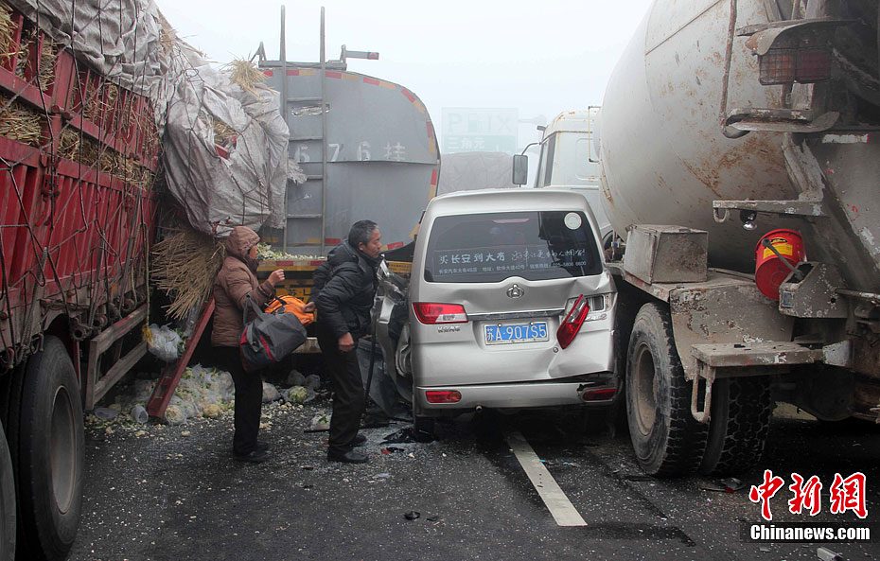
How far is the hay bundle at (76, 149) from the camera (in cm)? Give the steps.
Endpoints: (59, 140), (99, 154)
True size ≈ 22.3 cm
Apparent size = √((99 − 59)² + (154 − 140)²) = 42 px
Focal length ≈ 790 px
Distance from the camera = focal length × true size ÷ apparent size = 790 × 22.3 ÷ 42 = 419.5 cm
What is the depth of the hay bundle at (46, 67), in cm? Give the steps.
Endpoints: (49, 38), (43, 91)
True size ≈ 24.7 cm
Apparent size = √((49 − 43)² + (91 − 38)²) = 53 px
Distance from the camera = focal length × true size ÷ apparent size = 790 × 24.7 ÷ 53 = 368.2 cm
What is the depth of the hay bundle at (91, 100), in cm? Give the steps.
Endpoints: (94, 79), (91, 121)
True size ≈ 23.9 cm
Apparent size = √((94 − 91)² + (121 − 79)²) = 42 px
Distance from the camera = focal length × true size ÷ apparent size = 790 × 23.9 ÷ 42 = 449.5 cm
